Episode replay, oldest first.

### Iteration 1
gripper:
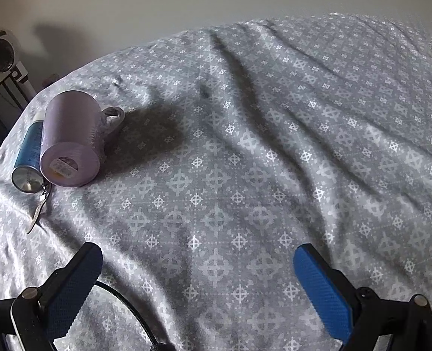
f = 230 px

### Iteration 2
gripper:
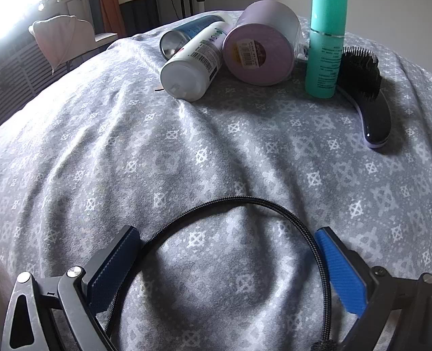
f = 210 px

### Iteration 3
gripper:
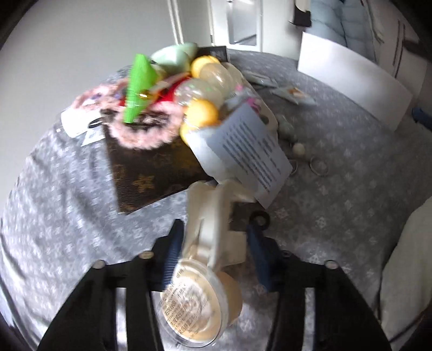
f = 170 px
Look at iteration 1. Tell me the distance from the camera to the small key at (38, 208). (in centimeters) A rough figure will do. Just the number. 22
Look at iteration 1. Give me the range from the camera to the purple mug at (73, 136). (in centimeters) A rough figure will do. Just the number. 20
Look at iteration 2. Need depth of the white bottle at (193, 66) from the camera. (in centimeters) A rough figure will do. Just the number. 15
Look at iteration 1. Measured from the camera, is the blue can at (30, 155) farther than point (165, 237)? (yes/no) yes
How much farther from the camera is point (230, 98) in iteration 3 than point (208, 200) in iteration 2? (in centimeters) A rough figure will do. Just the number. 5
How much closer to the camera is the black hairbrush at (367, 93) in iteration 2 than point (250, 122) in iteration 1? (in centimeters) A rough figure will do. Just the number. 8
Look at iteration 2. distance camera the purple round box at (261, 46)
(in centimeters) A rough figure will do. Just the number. 16
